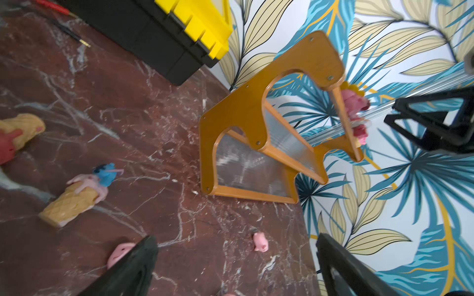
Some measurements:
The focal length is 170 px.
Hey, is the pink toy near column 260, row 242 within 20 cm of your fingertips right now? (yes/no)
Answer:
no
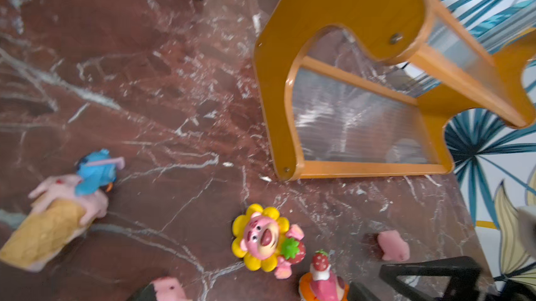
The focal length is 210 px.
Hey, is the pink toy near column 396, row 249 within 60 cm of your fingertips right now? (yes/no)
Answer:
yes
